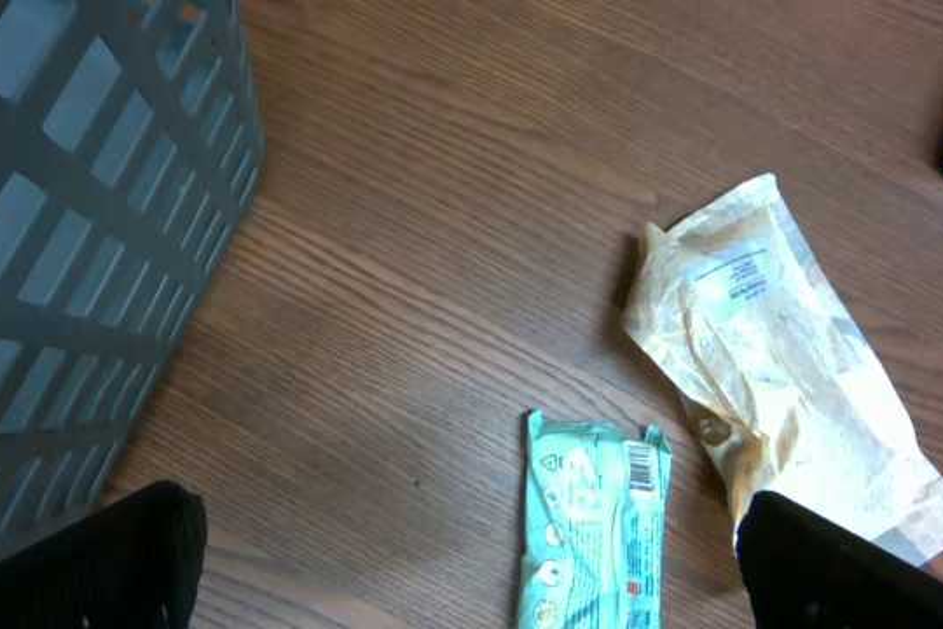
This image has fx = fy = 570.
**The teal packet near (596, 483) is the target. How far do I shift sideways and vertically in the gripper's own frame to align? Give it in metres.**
0.069 metres right, 0.135 metres down

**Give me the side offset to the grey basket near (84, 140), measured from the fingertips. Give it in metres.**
0.095 metres left

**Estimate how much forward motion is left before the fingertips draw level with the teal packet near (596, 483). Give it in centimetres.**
15.6 centimetres

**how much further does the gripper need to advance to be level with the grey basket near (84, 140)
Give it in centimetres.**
7.6 centimetres

